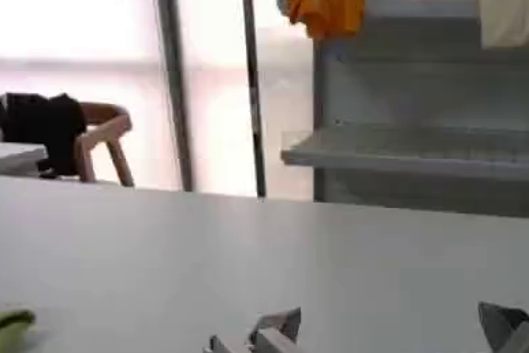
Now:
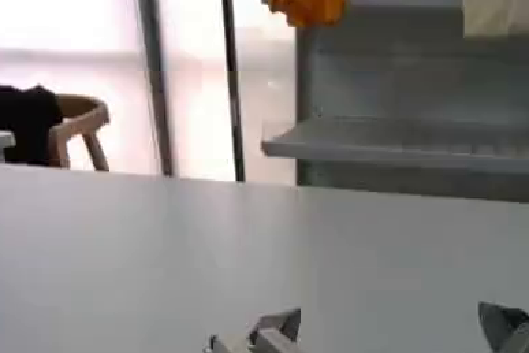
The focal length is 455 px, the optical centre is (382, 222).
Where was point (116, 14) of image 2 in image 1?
[138, 23]
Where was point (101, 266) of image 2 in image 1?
[141, 287]
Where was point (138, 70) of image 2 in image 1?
[159, 76]
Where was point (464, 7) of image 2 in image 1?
[481, 19]
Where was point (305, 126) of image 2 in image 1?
[323, 134]
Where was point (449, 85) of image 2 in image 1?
[465, 92]
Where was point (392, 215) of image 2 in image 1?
[415, 233]
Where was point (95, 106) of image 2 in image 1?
[117, 113]
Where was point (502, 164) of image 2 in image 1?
[519, 173]
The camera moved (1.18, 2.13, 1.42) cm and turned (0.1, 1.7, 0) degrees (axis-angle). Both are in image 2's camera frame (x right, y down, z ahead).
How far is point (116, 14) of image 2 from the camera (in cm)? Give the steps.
Same point in image 1: (138, 23)
Lens distortion: small
Corrected for the turn = (138, 23) rotated by (-0.1, -1.7, 0) degrees = (121, 21)
Parallax in y = 21 - 14 = 7 px, too small to triangulate
Depth by eye ≈ 175.8 cm
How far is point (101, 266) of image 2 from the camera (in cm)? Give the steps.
Same point in image 1: (141, 287)
Lens distortion: small
Corrected for the turn = (141, 287) rotated by (-0.1, -1.7, 0) degrees = (123, 289)
Parallax in y = 289 - 266 = 23 px
Pixels from centre = 289 - 222 = 67 px
Depth = (focal length · move down - pixels from centre · move ahead) / parallax = (455 · 2.13 - 67 · 1.42) / 23 = (969.15 - 95.14) / 23 = 874.01 / 23 = 38.0 cm
